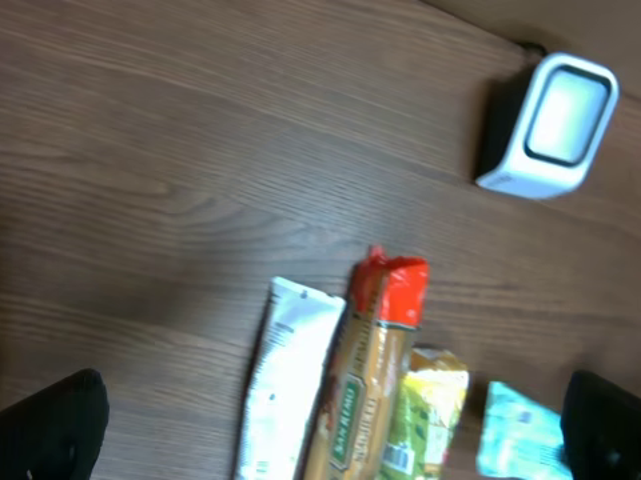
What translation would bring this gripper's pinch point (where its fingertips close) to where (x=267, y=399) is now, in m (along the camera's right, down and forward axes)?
(-0.045, 0.102, 0.274)

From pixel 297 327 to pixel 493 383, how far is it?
0.226 metres

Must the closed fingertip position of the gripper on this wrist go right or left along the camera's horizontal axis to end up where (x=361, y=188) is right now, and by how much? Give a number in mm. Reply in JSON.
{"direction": "right", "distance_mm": 39}

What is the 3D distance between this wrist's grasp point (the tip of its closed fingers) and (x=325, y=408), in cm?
32.4

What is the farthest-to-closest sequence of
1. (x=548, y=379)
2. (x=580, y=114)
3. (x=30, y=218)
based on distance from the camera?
(x=548, y=379)
(x=580, y=114)
(x=30, y=218)

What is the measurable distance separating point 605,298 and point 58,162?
1.912ft

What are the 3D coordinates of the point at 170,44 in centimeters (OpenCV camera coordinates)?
(-13.3, -17.3, 38.5)

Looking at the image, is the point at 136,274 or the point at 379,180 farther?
the point at 379,180

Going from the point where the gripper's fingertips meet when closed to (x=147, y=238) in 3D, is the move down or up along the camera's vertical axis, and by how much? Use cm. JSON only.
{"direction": "up", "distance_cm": 3.6}

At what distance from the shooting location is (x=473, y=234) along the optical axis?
0.455 meters

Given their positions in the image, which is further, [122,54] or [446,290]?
[446,290]

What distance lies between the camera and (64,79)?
0.366 meters

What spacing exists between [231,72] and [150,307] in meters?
0.223

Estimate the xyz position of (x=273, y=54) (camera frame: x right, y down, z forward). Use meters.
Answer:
(-0.044, -0.174, 0.407)

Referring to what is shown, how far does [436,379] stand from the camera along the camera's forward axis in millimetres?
405

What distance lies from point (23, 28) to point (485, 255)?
47.2 cm

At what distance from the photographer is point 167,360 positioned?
38.4 centimetres

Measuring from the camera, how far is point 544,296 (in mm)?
476

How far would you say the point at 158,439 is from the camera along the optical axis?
0.382 meters

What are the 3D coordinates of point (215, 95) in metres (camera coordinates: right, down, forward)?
(-0.095, -0.131, 0.394)

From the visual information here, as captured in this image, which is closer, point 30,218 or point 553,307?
point 30,218

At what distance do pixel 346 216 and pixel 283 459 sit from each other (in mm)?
224

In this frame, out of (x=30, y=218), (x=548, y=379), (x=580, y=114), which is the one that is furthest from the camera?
(x=548, y=379)

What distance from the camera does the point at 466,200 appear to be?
0.453 meters

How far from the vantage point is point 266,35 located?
0.405m

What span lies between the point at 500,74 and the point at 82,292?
46.4 centimetres

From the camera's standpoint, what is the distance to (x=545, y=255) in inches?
18.74
